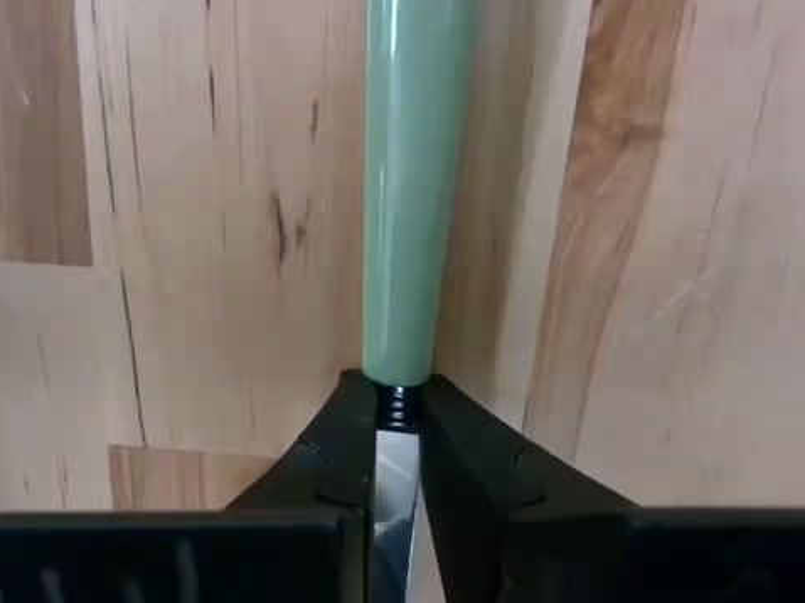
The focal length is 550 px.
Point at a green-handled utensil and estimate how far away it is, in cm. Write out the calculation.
Pixel: (401, 184)
Endpoints: (364, 189), (453, 191)
Apparent size = √((453 - 364)² + (191 - 189)²) = 89 px
True size ≈ 1.4 cm
Depth = focal length × true size / apparent size = 550 × 1.4 / 89 = 8.7 cm
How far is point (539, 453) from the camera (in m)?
0.07
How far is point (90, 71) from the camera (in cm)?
8.6
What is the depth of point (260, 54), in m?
0.08
